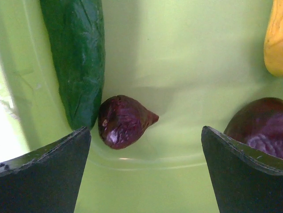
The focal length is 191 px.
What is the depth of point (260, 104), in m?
0.196
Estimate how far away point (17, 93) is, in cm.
11.4
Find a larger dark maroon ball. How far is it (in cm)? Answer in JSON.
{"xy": [271, 128], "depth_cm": 17.7}
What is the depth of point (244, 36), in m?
0.197
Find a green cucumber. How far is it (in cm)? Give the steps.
Pixel: (79, 53)
Edge pixels: (54, 66), (105, 59)
Size in pixels = √((105 - 54)² + (66 - 59)²) = 51 px
True size ≈ 4.0 cm
Distance from the camera = focal length · true size / size in pixels = 191 · 4.0 / 51 = 15.0 cm
